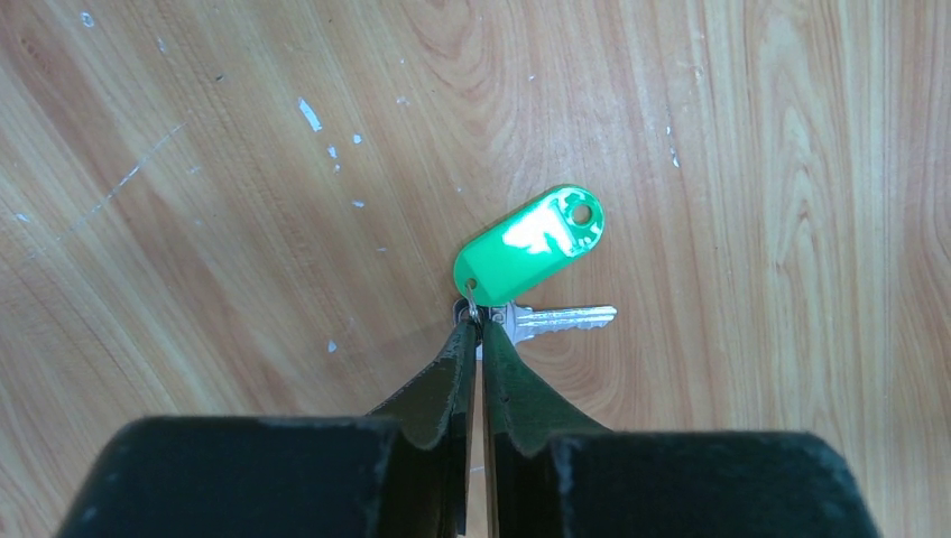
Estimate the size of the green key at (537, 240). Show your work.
Physical size ≈ 4.9 cm
Edges: (459, 290), (599, 202)
Apparent size = √((599 − 459)² + (290 − 202)²) = 165 px
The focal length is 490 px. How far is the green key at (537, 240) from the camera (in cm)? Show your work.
Depth = focal length × physical size / apparent size = 490 × 4.9 / 165 = 14.6 cm
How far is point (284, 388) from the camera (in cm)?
15.8
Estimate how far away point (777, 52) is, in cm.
13.5
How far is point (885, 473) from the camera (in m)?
0.20
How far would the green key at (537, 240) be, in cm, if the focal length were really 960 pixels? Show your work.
Depth = focal length × physical size / apparent size = 960 × 4.9 / 165 = 28.5 cm
